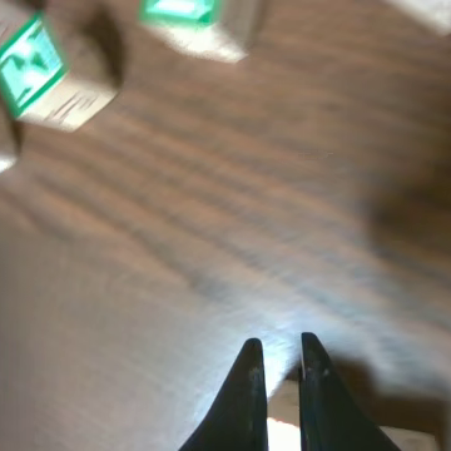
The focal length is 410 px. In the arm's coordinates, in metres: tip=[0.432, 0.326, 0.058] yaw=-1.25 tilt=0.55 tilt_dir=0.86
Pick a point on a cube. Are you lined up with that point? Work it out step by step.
Cube: at (55, 83)
Spot straight below the gripper: (321, 321)
Gap right in the image ≈ -0.095 m
Gap up in the image ≈ 0.091 m
Image right, in the arm's axes = (cos(yaw), sin(yaw)) = (cos(-1.25), sin(-1.25)) = (0.315, -0.949)
Image up, in the arm's axes = (-sin(yaw), cos(yaw)) = (0.949, 0.315)
Move = gap right × image right + gap up × image up = -0.095 × (0.315, -0.949) + 0.091 × (0.949, 0.315) = (0.056, 0.119) m
Goal = tip + move = (0.432, 0.326) + (0.056, 0.119) = (0.488, 0.445) m
Distance to move = √(0.056² + 0.119²) = 0.132 m
Lined up (within 0.02 m)? 0.132 ≥ 0.02, so no
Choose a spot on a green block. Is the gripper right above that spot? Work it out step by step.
Green block: at (30, 69)
Spot straight below the gripper: (321, 321)
Gap right in the image ≈ -0.108 m
Gap up in the image ≈ 0.097 m
Image right, in the arm's axes = (cos(yaw), sin(yaw)) = (cos(-1.25), sin(-1.25)) = (0.315, -0.949)
Image up, in the arm's axes = (-sin(yaw), cos(yaw)) = (0.949, 0.315)
Move = gap right × image right + gap up × image up = -0.108 × (0.315, -0.949) + 0.097 × (0.949, 0.315) = (0.058, 0.133) m
Goal = tip + move = (0.432, 0.326) + (0.058, 0.133) = (0.490, 0.459) m
Distance to move = √(0.058² + 0.133²) = 0.145 m
Lined up (within 0.02 m)? 0.145 ≥ 0.02, so no
